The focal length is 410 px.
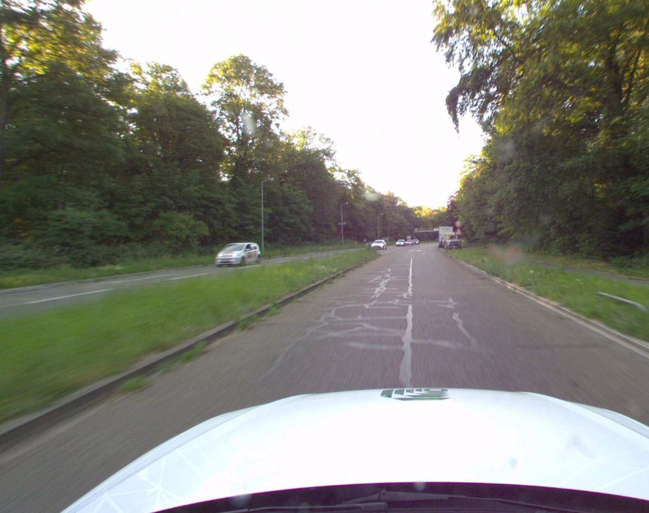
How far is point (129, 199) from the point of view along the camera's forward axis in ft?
112

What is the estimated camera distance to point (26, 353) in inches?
196

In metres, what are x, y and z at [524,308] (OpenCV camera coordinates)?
(4.29, 1.13, 8.22)

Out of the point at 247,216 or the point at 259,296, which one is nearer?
the point at 259,296

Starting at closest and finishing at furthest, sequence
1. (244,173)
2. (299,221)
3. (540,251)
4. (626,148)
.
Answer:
(626,148)
(540,251)
(244,173)
(299,221)

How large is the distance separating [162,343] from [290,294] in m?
5.52

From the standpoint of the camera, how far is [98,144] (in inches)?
1158

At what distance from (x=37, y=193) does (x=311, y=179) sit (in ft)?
144

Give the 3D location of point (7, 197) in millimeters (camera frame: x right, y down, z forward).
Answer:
(-18162, -3564, 28580)

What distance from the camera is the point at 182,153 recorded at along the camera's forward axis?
42.7 m

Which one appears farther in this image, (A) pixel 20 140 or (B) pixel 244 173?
(B) pixel 244 173

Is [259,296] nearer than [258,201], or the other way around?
[259,296]

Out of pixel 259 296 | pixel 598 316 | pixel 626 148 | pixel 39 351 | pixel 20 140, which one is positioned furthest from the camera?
pixel 20 140

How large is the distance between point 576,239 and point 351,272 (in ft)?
49.9

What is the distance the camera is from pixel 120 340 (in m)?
5.82

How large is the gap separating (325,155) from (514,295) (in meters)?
62.4

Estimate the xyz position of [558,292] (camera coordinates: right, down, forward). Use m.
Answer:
(5.35, 0.84, 8.57)

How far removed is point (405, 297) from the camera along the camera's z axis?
10869 mm

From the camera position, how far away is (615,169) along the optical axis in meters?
13.9

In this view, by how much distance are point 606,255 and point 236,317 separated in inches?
669

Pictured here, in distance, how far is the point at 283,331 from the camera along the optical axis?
7358 millimetres

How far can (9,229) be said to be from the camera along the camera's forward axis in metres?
29.5

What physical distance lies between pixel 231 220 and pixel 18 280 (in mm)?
25517
